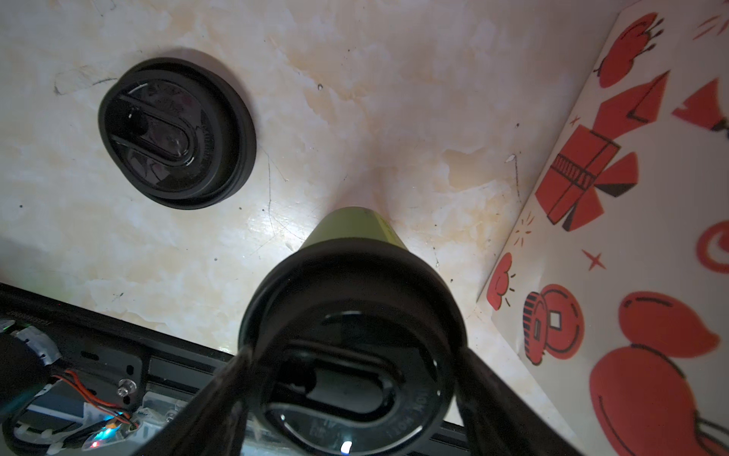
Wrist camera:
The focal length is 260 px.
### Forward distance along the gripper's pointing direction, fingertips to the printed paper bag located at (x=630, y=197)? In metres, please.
0.039 m

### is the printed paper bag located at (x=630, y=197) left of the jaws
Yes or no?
no

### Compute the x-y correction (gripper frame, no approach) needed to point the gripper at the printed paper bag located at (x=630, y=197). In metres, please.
right 0.121 m; up 0.044 m

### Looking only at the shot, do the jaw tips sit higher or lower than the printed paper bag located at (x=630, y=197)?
lower

